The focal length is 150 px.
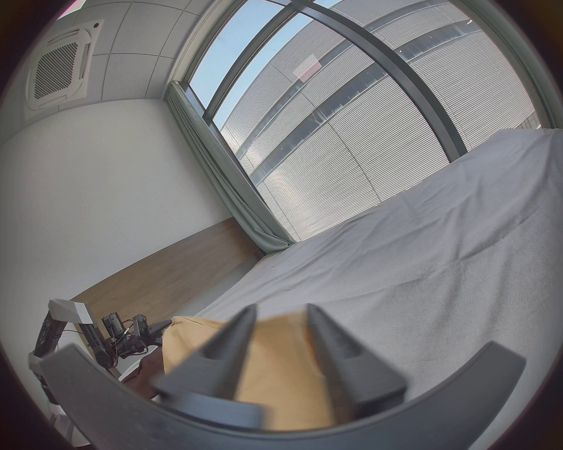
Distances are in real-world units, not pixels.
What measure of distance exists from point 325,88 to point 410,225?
39.63 inches

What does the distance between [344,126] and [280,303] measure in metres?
1.027

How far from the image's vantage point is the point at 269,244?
1.212 metres

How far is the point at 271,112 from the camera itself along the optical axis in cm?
101.0

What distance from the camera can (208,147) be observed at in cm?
122.0

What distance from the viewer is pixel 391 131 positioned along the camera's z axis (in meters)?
0.683

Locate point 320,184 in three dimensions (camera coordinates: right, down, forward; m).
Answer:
(0.277, -0.287, 1.024)

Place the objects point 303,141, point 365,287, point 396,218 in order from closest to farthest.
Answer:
point 365,287 < point 396,218 < point 303,141

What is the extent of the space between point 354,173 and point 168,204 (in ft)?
4.543

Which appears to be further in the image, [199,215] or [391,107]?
[199,215]

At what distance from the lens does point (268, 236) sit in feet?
3.965

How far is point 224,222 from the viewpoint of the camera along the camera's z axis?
127.8 cm

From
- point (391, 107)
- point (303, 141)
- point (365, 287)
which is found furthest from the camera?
point (303, 141)

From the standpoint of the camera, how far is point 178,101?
1248mm

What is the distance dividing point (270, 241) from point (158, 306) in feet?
2.978

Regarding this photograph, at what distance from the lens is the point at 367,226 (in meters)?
0.578

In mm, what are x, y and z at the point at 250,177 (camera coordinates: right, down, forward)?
(-268, -429, 1307)

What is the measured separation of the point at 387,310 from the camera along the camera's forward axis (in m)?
0.191

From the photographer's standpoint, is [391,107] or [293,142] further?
[293,142]

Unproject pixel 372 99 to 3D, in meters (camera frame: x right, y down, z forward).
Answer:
(0.560, -0.765, 0.660)

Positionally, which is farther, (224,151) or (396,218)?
(224,151)

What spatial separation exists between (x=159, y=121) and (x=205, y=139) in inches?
30.03

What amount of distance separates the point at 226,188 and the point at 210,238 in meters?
0.443
